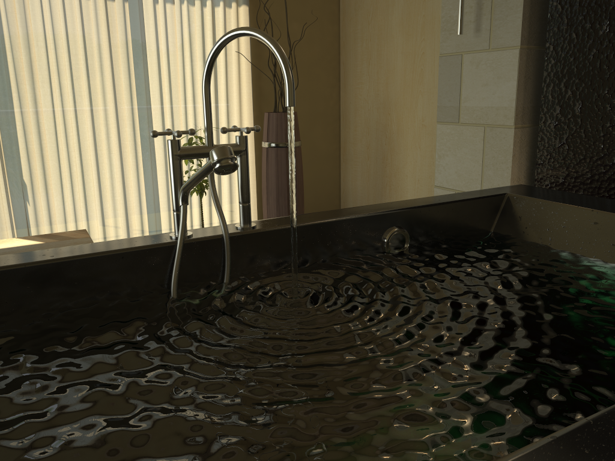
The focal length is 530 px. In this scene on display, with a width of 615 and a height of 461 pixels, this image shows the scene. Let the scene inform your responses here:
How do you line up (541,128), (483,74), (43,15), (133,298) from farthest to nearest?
1. (43,15)
2. (483,74)
3. (541,128)
4. (133,298)

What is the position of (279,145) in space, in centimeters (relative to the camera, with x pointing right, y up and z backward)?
(-15, 41, -286)

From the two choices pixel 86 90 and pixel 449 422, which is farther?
pixel 86 90

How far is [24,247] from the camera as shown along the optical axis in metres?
2.48

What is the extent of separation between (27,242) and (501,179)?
2204 millimetres

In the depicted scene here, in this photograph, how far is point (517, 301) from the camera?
1.12 metres

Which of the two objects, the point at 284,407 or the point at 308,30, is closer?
the point at 284,407

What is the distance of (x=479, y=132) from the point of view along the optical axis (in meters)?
2.33

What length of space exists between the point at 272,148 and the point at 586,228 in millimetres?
1768

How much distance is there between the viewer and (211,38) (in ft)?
10.9

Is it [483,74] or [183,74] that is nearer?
[483,74]

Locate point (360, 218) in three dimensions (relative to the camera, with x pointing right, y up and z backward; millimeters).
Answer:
(144, 10, -1440)

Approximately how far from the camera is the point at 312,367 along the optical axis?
2.83 feet

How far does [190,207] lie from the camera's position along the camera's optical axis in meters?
3.47

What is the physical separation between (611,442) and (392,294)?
695mm

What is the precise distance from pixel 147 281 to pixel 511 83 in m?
1.67

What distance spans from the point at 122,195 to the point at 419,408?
112 inches

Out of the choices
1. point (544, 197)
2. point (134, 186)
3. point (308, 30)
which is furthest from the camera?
point (308, 30)

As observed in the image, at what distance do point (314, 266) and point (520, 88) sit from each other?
1296mm

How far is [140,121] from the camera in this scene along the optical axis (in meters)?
3.21

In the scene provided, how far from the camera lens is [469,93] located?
2.35m

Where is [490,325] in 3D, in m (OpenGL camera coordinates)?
(0.35, -0.20, -1.01)

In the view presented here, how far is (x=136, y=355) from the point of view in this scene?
0.91 m
